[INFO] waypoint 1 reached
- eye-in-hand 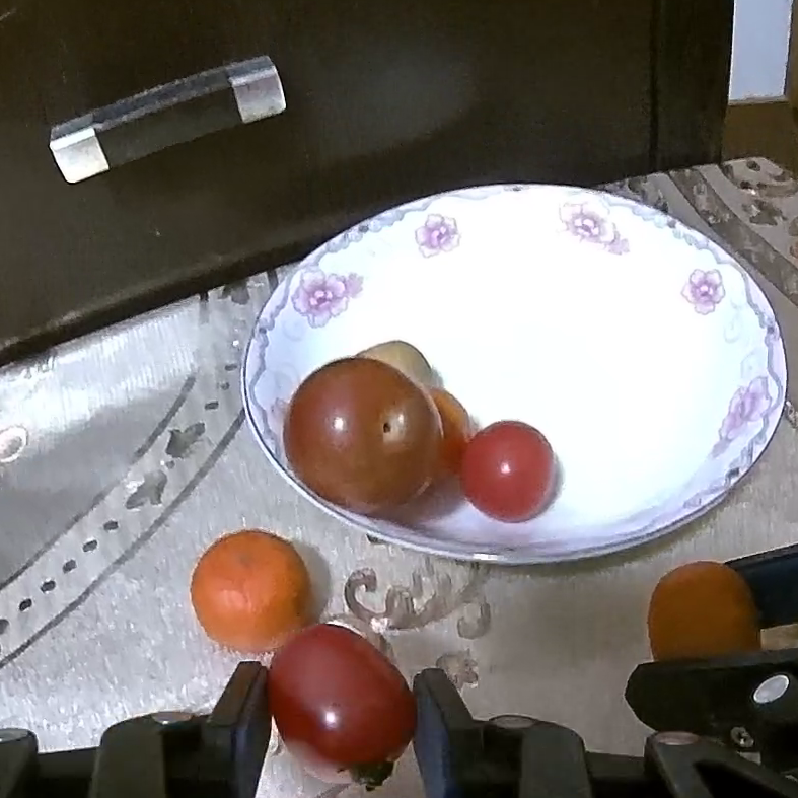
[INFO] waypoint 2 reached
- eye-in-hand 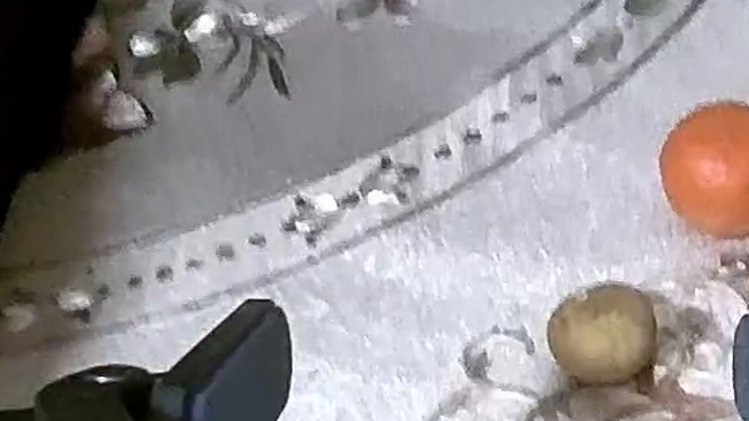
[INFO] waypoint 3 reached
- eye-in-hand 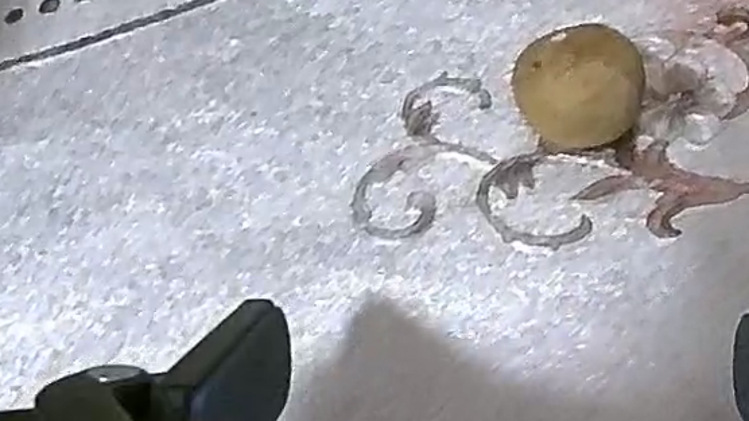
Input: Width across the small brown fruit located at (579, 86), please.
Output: 25 millimeters
